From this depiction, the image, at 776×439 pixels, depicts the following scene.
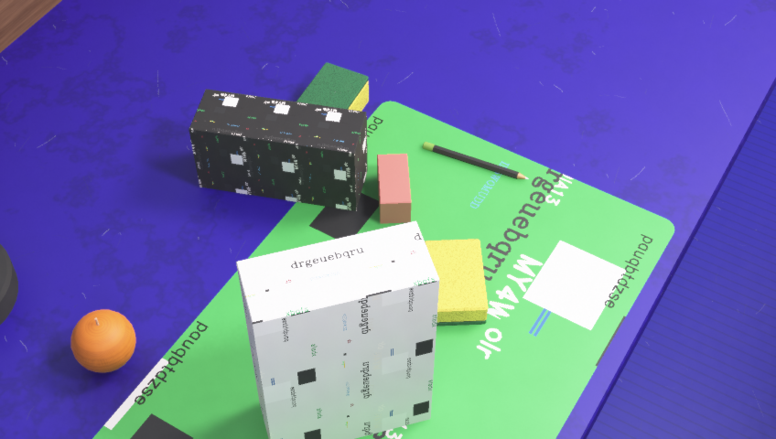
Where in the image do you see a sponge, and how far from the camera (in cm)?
(459, 282), 115.8 cm

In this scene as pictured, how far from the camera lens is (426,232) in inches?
48.60

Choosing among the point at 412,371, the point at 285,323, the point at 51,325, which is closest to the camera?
the point at 285,323

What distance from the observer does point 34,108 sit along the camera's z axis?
1353mm

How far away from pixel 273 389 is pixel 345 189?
12.48 inches

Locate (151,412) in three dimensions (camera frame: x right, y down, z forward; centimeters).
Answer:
(-22.6, 18.4, 109.5)

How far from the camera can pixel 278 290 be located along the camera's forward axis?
2.980 ft

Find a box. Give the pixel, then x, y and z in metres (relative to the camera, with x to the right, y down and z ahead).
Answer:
(280, 149), at (-0.113, -0.073, 1.198)

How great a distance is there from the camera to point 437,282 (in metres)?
0.918

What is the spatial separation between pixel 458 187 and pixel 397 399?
0.315m

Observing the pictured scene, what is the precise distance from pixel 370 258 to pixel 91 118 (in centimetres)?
55.2

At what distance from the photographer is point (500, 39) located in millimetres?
1431

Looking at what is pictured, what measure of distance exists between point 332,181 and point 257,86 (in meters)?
0.220

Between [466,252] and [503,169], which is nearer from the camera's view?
[466,252]

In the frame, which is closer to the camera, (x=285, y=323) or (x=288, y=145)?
(x=285, y=323)

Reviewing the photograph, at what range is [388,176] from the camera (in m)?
1.238

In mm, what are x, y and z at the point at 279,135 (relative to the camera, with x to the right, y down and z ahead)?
(-113, -87, 1195)

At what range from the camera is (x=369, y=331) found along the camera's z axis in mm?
944

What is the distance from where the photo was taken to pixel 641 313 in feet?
3.839
